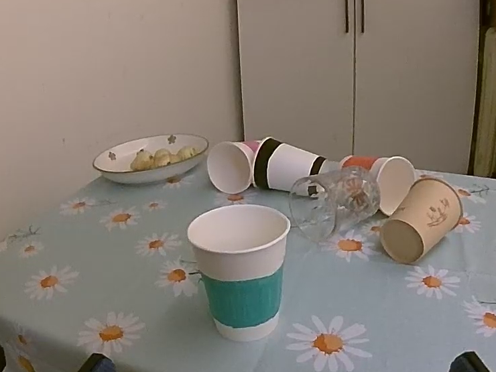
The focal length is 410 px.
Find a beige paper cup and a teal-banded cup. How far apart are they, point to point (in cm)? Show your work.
Beige paper cup: at (431, 207), depth ≈ 40.5 cm
Teal-banded cup: at (234, 297), depth ≈ 29.7 cm
Difference across the image ≈ 20.5 cm
Depth difference = 40.5 - 29.7 = 10.8 cm
Straight-line distance = sqrt(difference across the image^2 + depth difference^2) = sqrt(20.5^2 + 10.8^2) = 23.2 cm
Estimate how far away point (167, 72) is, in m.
1.27
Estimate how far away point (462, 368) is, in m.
0.10
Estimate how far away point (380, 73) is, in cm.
153.2
